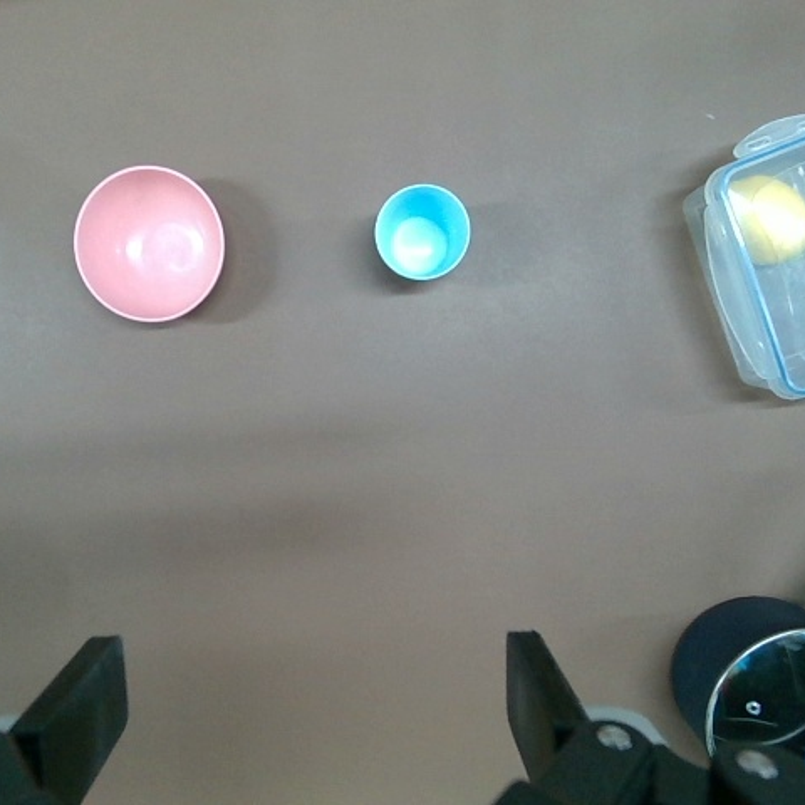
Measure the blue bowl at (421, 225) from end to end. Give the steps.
Real size ≈ 8.5 cm
Opposite edges: (423, 185), (423, 279)
Size in pixels = 279 - 185 = 94 px
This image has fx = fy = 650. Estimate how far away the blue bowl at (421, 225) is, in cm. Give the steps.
Distance = focal length * real size / size in pixels = 650 * 8.5 / 94 = 58.8 cm
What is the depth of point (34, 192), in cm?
62.2
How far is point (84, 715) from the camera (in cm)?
12.7
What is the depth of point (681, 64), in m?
0.58
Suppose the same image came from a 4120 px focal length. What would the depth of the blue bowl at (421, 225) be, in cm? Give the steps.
Distance = focal length * real size / size in pixels = 4120 * 8.5 / 94 = 372.6 cm
